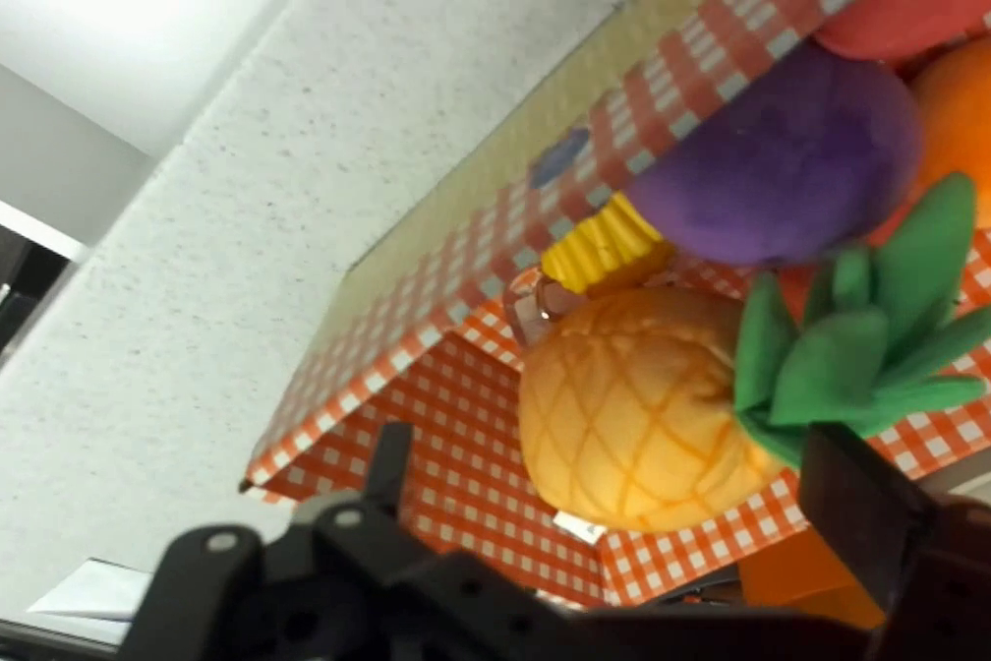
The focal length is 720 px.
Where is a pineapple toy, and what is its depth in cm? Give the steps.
Position in the image: (640, 422)
Edges: (523, 455), (952, 305)
Size in pixels = √((952 − 523)² + (455 − 305)²) = 454 px
Real size ≈ 13.3 cm
Depth = focal length × real size / size in pixels = 720 × 13.3 / 454 = 21.1 cm
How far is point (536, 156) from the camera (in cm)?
18.9
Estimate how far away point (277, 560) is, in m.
0.113
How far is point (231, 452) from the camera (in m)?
0.365
